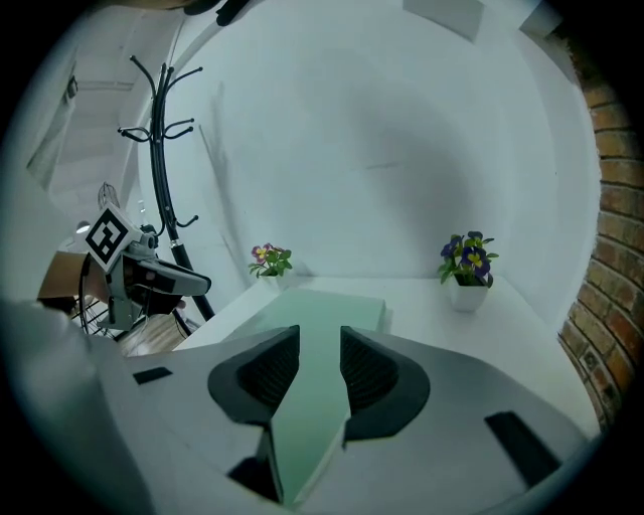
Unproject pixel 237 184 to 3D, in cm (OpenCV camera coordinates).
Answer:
(-30.4, -25.6, 48.7)

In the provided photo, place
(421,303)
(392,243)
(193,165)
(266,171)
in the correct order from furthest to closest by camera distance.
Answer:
(193,165), (266,171), (392,243), (421,303)

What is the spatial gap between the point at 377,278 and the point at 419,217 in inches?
7.90

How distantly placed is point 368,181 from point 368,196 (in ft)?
0.125

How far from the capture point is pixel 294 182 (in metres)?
0.418

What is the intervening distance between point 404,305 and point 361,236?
0.672 feet

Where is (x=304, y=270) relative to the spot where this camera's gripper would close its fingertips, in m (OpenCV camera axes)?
(-0.051, 0.000, 0.406)

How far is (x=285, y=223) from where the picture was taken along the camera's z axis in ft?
1.566

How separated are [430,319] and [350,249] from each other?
0.869 ft

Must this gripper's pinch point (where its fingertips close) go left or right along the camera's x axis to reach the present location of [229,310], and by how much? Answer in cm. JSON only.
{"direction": "left", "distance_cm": 26.1}

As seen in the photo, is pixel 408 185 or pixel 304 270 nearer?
pixel 408 185

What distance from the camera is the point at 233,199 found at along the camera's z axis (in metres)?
0.517

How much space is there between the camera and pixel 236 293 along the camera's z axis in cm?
71.3

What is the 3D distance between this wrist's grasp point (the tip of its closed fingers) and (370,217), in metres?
0.341

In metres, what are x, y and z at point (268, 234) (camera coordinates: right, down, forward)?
(-0.186, -0.069, 0.515)

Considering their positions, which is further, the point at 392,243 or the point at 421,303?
the point at 392,243

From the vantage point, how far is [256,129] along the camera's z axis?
0.389 meters

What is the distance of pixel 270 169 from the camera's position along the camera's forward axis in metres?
0.427

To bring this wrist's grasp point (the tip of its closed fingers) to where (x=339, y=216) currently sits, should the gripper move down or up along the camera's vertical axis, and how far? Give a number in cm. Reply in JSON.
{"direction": "up", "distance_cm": 15.7}

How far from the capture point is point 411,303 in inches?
12.20

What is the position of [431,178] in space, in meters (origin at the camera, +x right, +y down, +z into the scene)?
(0.262, -0.181, 0.294)

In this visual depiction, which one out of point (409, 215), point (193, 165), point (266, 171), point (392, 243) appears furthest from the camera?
point (193, 165)

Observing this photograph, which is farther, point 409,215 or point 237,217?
point 237,217

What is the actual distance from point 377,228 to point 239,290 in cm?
68.0

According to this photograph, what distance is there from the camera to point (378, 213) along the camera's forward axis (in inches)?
14.58

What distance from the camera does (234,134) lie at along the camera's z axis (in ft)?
1.370

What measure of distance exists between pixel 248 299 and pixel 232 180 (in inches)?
16.98
